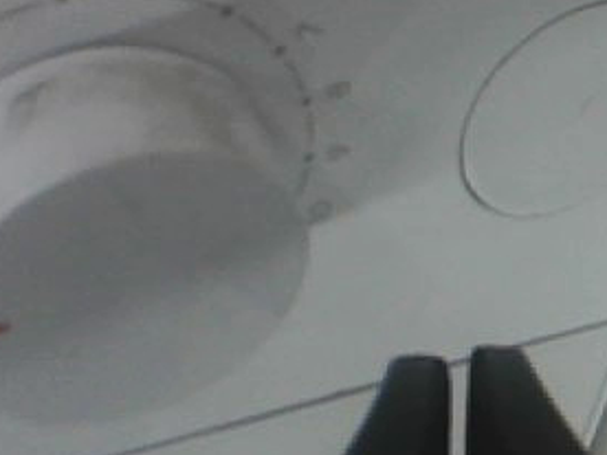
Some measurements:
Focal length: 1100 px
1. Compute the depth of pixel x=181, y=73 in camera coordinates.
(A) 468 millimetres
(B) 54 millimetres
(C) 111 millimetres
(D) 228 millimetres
C
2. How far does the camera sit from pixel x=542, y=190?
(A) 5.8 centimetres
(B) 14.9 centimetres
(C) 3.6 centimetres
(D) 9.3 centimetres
B
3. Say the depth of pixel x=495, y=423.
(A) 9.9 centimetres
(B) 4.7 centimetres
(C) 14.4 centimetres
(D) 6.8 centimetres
A
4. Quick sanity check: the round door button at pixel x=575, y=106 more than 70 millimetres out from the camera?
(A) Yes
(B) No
A
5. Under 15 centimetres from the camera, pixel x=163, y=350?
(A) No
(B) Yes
B
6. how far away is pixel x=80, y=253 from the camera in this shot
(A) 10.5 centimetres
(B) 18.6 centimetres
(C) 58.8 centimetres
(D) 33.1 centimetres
A
